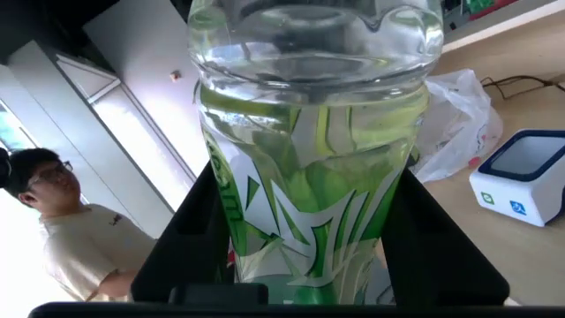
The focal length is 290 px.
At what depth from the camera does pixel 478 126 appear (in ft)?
1.76

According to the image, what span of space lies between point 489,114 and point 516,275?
336 mm

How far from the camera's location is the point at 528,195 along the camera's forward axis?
0.33 metres

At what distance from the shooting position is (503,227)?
0.38 m

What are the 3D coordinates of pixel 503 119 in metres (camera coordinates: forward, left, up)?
(0.591, -0.463, 0.082)

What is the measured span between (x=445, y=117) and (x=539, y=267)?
0.47 m

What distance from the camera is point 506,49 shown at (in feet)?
2.24

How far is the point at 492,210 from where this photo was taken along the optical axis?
1.356 feet

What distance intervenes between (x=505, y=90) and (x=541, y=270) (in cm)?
54.1

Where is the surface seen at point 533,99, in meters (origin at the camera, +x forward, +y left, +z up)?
(0.584, -0.519, 0.122)

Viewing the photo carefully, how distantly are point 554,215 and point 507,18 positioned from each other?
44.2 centimetres

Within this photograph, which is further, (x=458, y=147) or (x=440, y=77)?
(x=440, y=77)

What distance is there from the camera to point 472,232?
40.7cm

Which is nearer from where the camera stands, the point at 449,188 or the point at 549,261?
the point at 549,261

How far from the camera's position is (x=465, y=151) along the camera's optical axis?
0.53 meters

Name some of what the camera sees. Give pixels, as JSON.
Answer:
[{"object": "bottle", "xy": [309, 177]}]

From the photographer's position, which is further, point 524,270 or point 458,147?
point 458,147

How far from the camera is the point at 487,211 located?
0.42 metres
